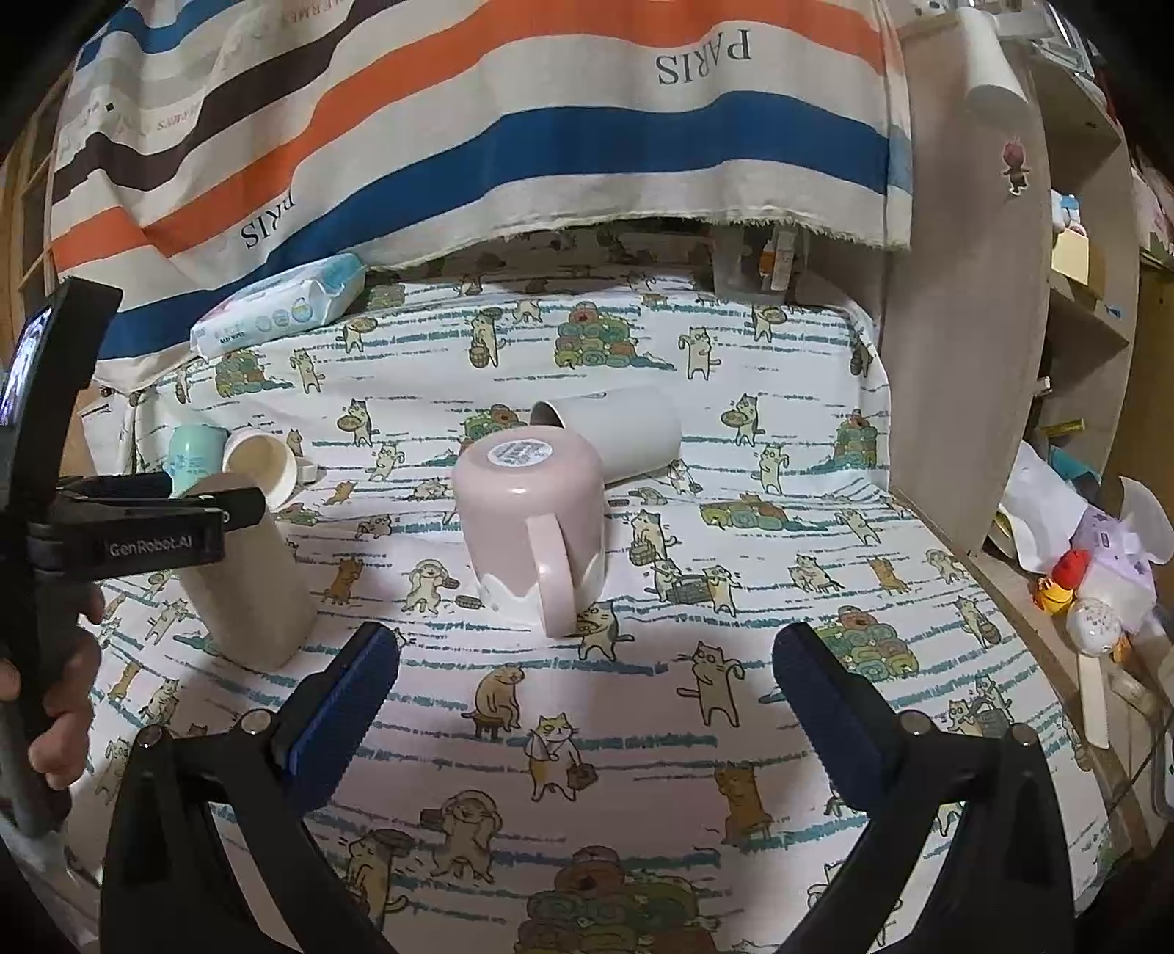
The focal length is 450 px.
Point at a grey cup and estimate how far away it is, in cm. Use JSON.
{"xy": [624, 434], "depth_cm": 34.9}
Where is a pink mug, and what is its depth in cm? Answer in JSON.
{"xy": [533, 529], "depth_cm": 21.0}
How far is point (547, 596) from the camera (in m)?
0.20
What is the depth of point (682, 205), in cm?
35.1
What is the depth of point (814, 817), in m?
0.14
